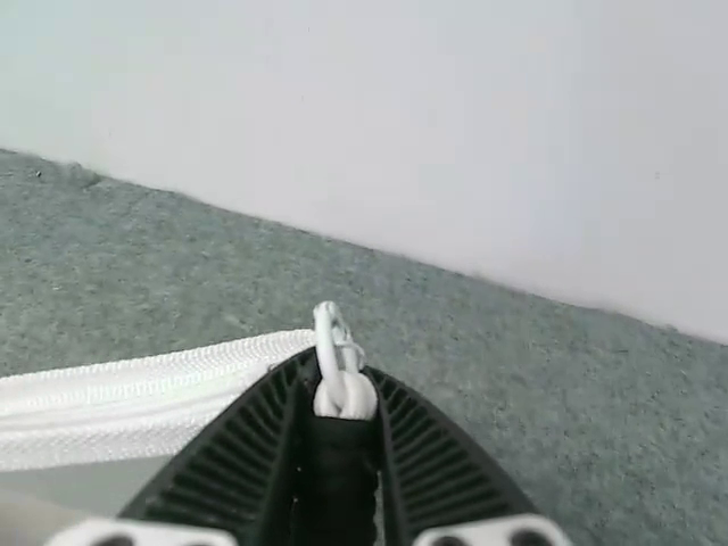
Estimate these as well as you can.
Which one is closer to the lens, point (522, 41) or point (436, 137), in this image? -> point (522, 41)
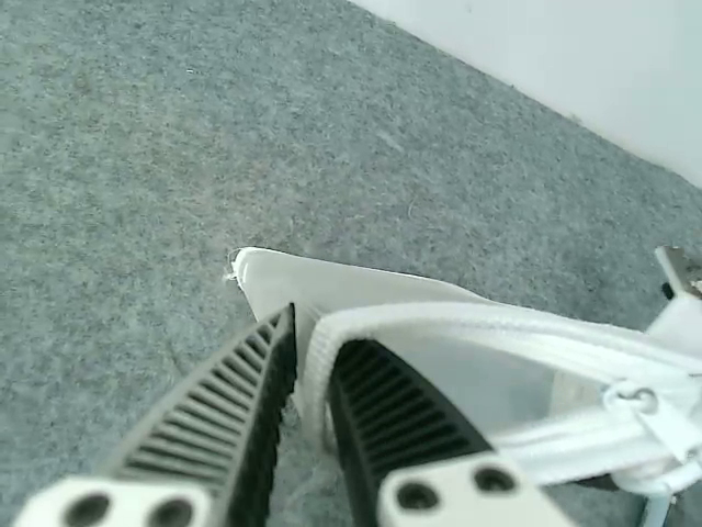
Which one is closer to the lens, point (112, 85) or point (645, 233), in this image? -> point (112, 85)
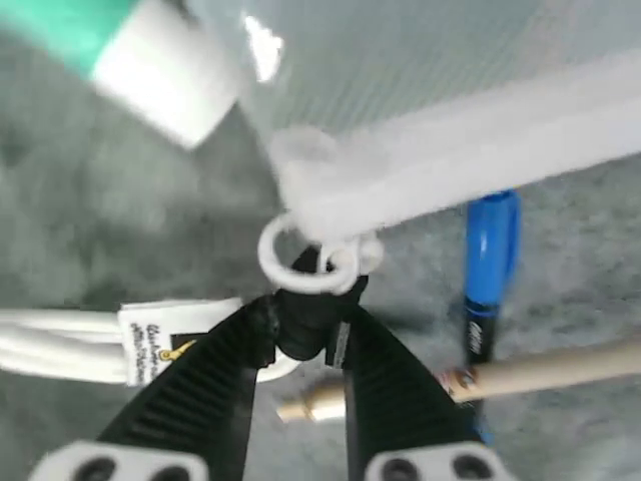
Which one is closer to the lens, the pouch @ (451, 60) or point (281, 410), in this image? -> pouch @ (451, 60)
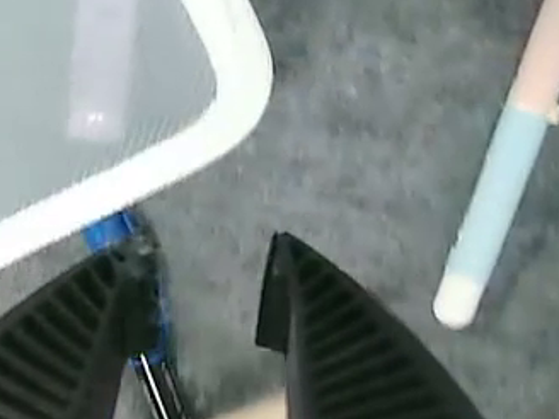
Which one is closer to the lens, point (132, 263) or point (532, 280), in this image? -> point (132, 263)
